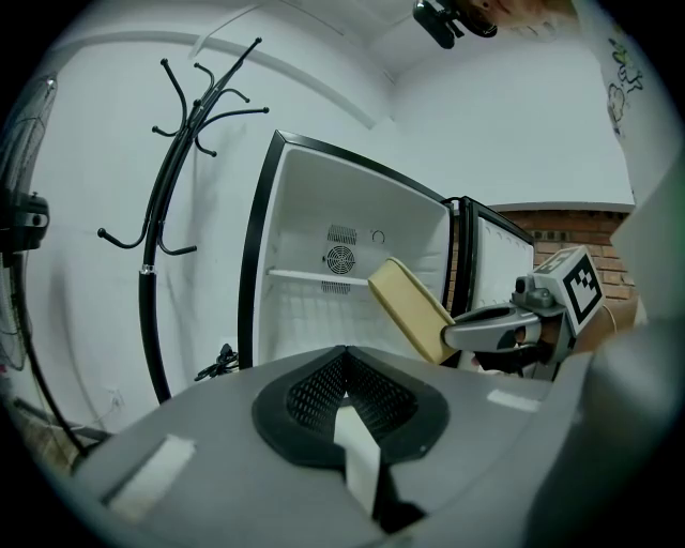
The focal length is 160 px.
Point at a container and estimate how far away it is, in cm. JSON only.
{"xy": [412, 311], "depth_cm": 18.0}
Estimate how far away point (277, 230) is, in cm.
31.4
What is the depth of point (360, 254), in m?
0.48
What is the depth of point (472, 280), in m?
0.29
